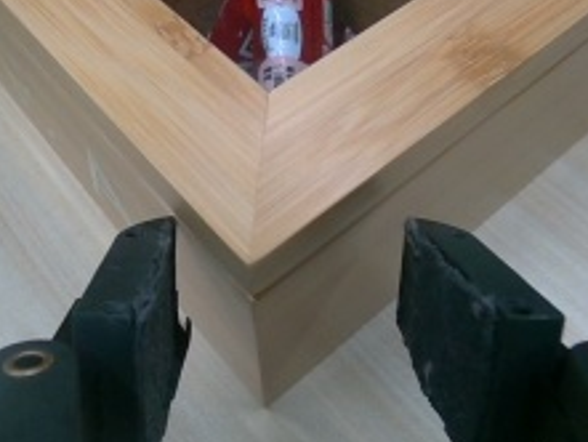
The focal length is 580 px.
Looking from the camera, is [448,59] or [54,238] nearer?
[448,59]

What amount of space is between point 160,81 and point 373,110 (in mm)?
36

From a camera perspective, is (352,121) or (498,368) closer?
(498,368)

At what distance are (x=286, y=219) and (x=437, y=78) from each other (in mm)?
44

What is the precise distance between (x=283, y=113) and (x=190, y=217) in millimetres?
28

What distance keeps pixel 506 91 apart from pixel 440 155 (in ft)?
0.078

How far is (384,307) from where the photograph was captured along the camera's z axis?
171mm

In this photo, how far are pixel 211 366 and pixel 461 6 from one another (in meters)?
0.110

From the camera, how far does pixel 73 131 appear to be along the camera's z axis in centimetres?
13.1

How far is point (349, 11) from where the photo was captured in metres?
0.155

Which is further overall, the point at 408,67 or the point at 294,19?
the point at 294,19

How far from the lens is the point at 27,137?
20.3 centimetres

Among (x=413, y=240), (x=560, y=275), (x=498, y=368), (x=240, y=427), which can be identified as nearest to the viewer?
(x=498, y=368)

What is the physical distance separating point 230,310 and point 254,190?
0.028 metres

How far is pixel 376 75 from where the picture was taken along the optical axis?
0.334 ft

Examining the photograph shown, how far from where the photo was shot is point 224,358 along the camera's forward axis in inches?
6.13

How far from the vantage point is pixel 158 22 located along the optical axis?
9.1 cm

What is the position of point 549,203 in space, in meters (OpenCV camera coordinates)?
(0.081, -0.006, 0.193)

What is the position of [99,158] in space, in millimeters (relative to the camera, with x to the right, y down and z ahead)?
(-42, -13, 121)

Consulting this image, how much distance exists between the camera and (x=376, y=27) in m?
0.108

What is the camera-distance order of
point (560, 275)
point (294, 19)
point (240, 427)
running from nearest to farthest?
point (294, 19) < point (240, 427) < point (560, 275)

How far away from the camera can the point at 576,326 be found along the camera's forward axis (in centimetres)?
17.2

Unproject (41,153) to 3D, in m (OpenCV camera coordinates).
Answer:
(-0.090, -0.024, 0.199)
